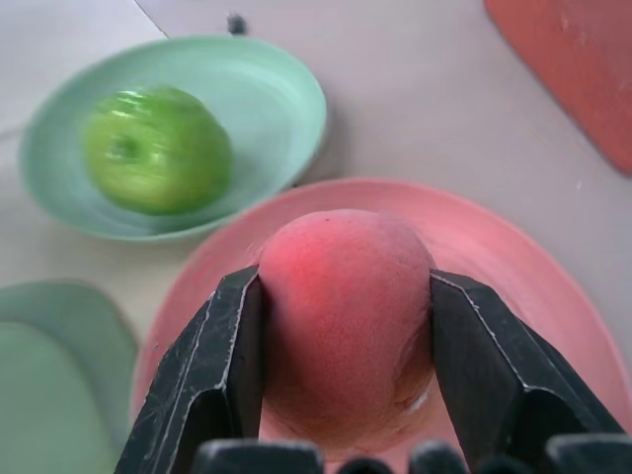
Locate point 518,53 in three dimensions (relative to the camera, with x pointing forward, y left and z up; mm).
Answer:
(314, -169, 149)

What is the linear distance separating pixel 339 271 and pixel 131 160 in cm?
14.5

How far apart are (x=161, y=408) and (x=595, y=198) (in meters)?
0.276

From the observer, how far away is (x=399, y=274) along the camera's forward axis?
0.277 ft

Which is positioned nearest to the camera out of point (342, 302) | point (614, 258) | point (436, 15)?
point (342, 302)

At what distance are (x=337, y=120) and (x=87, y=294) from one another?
0.645ft

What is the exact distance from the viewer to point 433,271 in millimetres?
90

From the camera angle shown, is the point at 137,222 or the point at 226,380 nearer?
the point at 226,380

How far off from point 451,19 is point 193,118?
0.960 ft

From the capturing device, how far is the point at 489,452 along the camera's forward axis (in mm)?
65

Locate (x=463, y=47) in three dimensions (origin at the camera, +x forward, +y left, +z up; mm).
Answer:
(335, -132, 164)

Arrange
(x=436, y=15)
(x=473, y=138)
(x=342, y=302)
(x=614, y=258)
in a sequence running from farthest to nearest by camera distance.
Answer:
(x=436, y=15)
(x=473, y=138)
(x=614, y=258)
(x=342, y=302)

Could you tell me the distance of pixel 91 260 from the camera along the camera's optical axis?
0.220 m

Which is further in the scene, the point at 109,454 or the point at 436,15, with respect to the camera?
the point at 436,15

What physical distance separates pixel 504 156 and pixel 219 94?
0.212m

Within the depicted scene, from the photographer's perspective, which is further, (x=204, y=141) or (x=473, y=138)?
(x=473, y=138)

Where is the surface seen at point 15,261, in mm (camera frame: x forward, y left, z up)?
(222, 171, -14)

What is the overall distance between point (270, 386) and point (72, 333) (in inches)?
6.12

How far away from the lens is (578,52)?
0.852 feet

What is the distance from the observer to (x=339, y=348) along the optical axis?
0.259 ft

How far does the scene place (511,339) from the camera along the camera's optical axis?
65 mm

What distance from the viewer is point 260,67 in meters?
0.302

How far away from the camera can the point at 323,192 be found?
0.701ft
